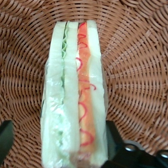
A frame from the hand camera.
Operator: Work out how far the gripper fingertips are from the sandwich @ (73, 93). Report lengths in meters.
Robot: Close to 0.037 m.
